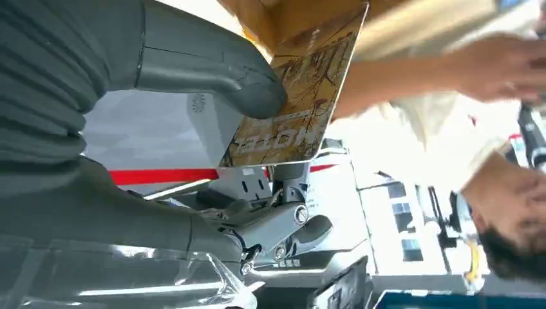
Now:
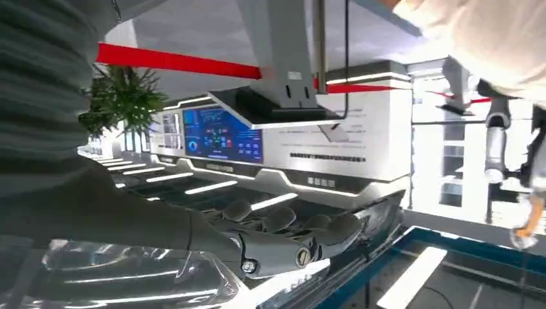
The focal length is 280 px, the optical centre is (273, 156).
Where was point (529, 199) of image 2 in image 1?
[466, 243]
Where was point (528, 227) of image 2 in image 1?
[473, 269]
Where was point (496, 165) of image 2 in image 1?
[431, 218]
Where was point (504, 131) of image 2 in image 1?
[428, 188]
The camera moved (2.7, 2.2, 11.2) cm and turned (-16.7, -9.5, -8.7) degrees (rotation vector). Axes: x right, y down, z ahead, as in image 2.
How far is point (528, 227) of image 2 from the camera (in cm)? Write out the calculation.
Match in image 1: (473, 269)
Lens distortion: small
With the camera's turn undone = (473, 269) rotated by (16.7, 9.5, 8.7) degrees = (514, 224)
Shift in x = 514 − 528 = -14 px
Pixels from centre = 514 − 273 = 241 px
Depth = (focal length × move right − pixels from centre × move ahead) / shift = (280 × 2.7 − 241 × 11.2) / (-14) = (756 − 2699.2) / (-14) = -1943.2 / (-14) = 138.8 cm
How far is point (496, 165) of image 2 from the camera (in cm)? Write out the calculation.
Match in image 1: (431, 218)
Lens distortion: small
With the camera's turn undone = (431, 218) rotated by (16.7, 9.5, 8.7) degrees = (485, 166)
Shift in x = 485 − 496 = -11 px
Pixels from centre = 485 − 273 = 212 px
Depth = (focal length × move right − pixels from centre × move ahead) / shift = (280 × 2.7 − 212 × 11.2) / (-11) = (756 − 2374.4) / (-11) = -1618.4 / (-11) = 147.1 cm
